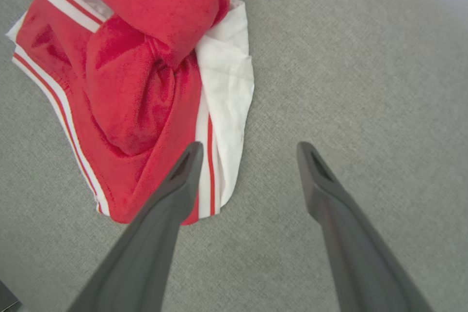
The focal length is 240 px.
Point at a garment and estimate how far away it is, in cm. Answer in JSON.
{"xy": [148, 94], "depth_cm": 15.3}
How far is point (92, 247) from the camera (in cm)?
18.4
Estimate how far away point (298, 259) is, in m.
0.187
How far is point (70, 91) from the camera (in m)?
0.183
